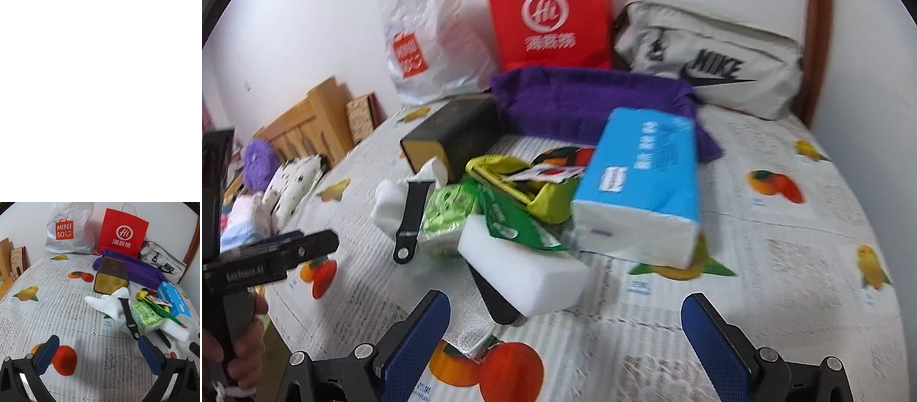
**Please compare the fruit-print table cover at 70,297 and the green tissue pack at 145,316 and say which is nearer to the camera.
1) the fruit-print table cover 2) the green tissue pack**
2)

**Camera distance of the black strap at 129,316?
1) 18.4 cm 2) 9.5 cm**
1)

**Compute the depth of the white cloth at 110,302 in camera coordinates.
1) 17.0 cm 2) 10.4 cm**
1)

